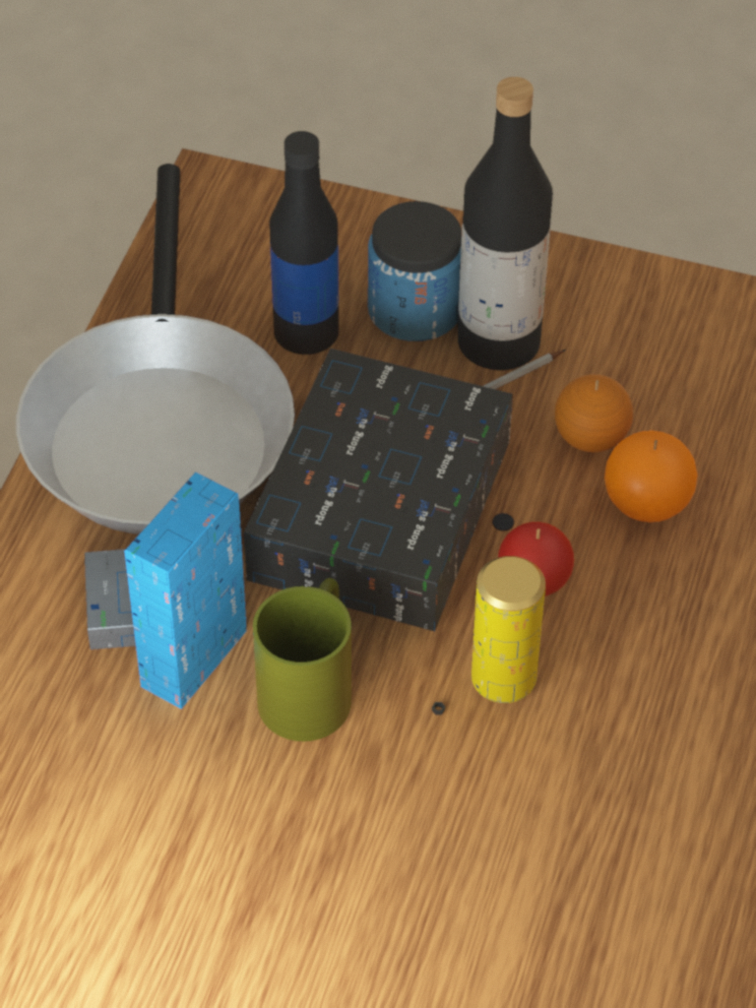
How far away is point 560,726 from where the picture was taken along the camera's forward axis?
6.523 feet

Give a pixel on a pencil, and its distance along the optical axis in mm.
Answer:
(524,370), 2222 mm

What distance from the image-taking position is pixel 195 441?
217.1 cm

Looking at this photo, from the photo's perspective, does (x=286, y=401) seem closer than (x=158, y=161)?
Yes

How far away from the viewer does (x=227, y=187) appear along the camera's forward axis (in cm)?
237.9

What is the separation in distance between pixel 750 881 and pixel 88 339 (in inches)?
29.87

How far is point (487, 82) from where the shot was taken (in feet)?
11.161

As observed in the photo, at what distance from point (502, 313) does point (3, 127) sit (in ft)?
4.468

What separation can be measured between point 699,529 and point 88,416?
0.546m

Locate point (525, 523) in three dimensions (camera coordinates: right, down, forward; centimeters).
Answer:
(12.3, 1.6, 205.9)

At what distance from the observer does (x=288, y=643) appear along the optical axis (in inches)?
78.55

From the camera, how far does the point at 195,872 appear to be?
1.902 m

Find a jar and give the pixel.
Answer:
[414,271]

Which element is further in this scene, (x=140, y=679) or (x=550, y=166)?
(x=550, y=166)

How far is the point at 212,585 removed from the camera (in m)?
1.939

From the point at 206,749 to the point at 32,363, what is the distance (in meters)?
1.192

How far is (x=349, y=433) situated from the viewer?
2.095 metres

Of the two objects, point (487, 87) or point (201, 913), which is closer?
point (201, 913)

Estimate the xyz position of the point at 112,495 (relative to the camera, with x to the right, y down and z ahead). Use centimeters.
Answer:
(-22.9, -0.7, 213.2)
